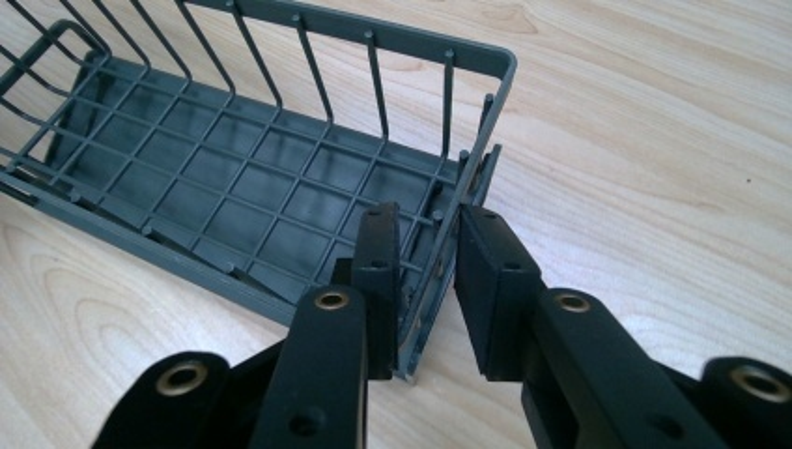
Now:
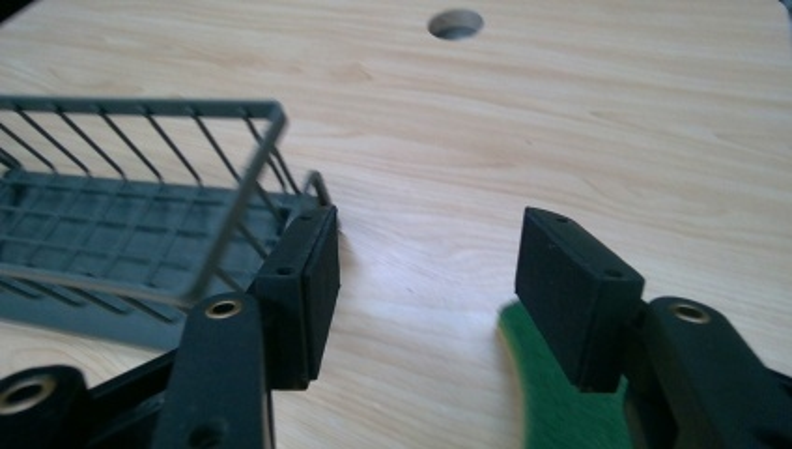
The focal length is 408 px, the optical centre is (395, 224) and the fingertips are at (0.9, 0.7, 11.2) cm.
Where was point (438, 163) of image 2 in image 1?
[617, 181]
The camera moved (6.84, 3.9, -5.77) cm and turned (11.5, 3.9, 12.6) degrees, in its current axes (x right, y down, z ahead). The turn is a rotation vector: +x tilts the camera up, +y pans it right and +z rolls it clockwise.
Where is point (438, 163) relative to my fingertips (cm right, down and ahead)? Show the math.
Match in image 1: (617, 181)
Lens distortion: small
Corrected for the turn = (617, 181) rotated by (-11.5, -3.9, -12.6) degrees = (575, 220)
Parallax in x = 575 - 438 = 137 px
Pixels from centre = 575 - 395 = 180 px
Depth = (focal length × move right - pixels from centre × move ahead) / parallax = (408 × 6.84 - 180 × (-5.77)) / 137 = (2790.72 - (-1038.6)) / 137 = 3829.32 / 137 = 28.0 cm
Right of the camera = (x - centre x) × depth / focal length = (438 - 395) × 28.0 / 408 = 3.0 cm
Down from the camera = (y - centre y) × depth / focal length = (163 - 224) × 28.0 / 408 = -4.2 cm
Offset = (right, down, depth) - fingertips = (3.0, -4.2, 28.0) - (0.9, 0.7, 11.2) = (2.1, -4.9, 16.8) cm
Would the fingertips close on that exact spot? no
